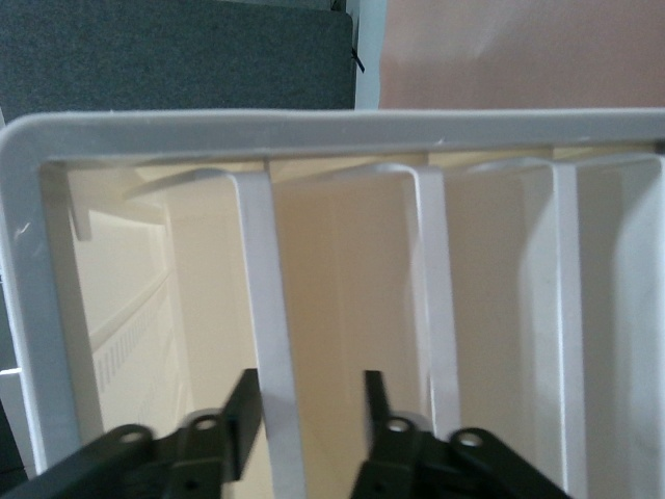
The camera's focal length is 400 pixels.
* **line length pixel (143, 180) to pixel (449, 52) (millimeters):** 355
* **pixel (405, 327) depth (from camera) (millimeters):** 168
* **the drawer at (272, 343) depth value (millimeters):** 139
